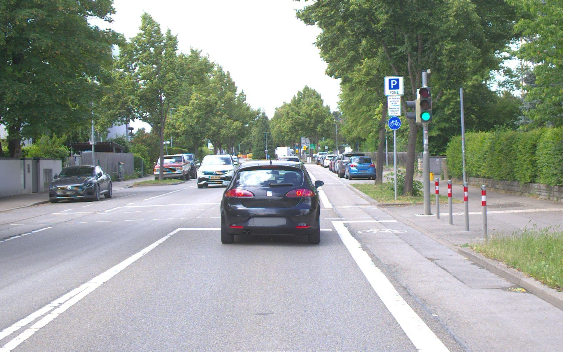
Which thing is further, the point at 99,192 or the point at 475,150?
the point at 475,150

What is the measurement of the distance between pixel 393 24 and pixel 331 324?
22709 mm

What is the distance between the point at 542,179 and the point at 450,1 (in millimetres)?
6788

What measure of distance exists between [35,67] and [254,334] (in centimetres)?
3497

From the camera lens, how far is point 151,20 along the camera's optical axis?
62173 mm

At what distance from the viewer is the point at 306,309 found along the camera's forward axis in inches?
406

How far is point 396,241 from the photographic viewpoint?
60.0 ft

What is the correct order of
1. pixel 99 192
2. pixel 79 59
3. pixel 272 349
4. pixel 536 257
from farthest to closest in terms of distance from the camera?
pixel 79 59 > pixel 99 192 > pixel 536 257 > pixel 272 349

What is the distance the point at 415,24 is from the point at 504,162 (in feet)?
25.4

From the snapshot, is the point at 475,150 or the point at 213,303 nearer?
the point at 213,303

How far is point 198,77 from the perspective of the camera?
62.8 metres

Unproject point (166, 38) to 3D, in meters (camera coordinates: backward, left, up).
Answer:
(-62.00, 6.99, 8.22)

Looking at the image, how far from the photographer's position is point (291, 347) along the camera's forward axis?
26.7 ft

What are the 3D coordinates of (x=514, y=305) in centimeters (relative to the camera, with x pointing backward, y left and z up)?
(-1041, -243, -137)

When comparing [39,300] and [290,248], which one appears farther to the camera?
[290,248]

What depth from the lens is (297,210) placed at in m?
16.4

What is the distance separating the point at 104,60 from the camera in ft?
154

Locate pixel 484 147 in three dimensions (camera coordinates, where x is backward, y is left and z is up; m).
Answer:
(-40.78, -8.30, 1.02)

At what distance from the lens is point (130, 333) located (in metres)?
8.77

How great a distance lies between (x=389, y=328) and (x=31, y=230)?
1571 centimetres

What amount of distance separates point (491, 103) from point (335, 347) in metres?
54.1

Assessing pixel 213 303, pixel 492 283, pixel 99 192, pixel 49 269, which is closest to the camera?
pixel 213 303

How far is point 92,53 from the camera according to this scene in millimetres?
46675
